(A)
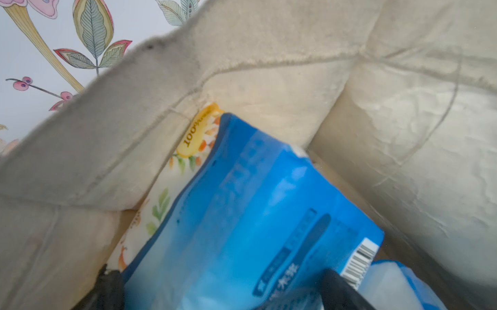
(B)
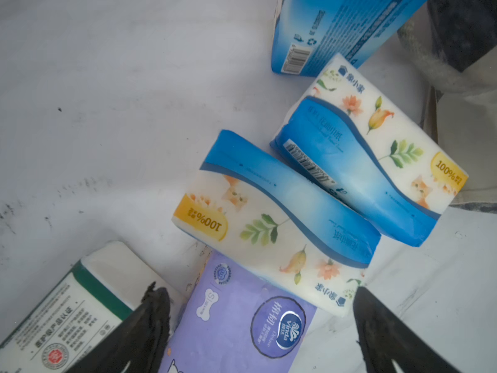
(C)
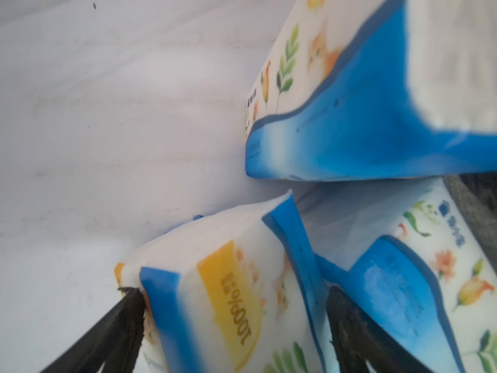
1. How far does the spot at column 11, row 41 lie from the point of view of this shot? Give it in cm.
Roughly 12.7cm from the viewpoint.
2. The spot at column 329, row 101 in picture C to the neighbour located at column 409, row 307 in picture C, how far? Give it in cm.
Straight line: 8.3cm.
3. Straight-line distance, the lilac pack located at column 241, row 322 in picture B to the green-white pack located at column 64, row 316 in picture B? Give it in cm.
Close to 12.9cm.
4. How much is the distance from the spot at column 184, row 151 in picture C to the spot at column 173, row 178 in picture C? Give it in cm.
~2.0cm
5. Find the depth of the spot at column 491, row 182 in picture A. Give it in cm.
That's 11.4cm.
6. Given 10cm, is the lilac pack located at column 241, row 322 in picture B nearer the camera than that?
No
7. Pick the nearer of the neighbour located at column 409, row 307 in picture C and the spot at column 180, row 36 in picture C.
The neighbour located at column 409, row 307 in picture C is closest.
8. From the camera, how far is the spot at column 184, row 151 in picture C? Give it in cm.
15.4cm.
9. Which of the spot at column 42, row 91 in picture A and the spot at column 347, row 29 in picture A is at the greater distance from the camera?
The spot at column 42, row 91 in picture A is the farther one.
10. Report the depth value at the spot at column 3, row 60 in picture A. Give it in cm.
Roughly 21.8cm from the viewpoint.
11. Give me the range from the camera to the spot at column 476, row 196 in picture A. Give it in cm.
Close to 12.3cm.
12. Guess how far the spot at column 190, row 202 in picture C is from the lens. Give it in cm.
About 15.5cm.
